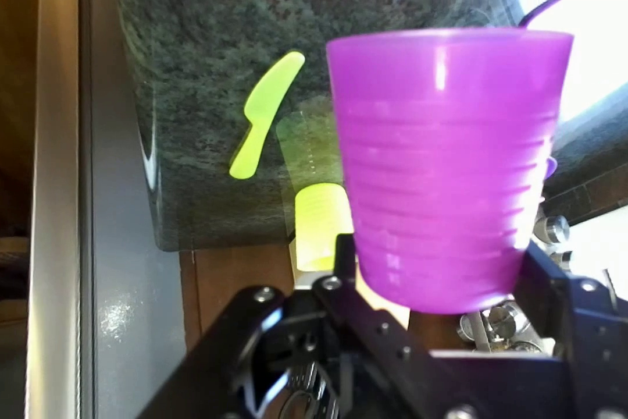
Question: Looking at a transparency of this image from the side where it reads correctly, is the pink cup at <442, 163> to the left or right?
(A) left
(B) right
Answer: B

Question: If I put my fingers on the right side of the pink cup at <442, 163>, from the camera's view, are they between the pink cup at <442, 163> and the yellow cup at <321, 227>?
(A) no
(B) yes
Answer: A

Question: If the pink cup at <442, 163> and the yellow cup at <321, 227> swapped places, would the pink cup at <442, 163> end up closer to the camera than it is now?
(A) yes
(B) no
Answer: B

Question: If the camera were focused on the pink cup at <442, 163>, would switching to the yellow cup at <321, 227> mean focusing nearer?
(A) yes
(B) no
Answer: B

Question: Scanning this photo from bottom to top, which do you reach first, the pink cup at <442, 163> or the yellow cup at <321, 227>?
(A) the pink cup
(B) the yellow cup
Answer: B

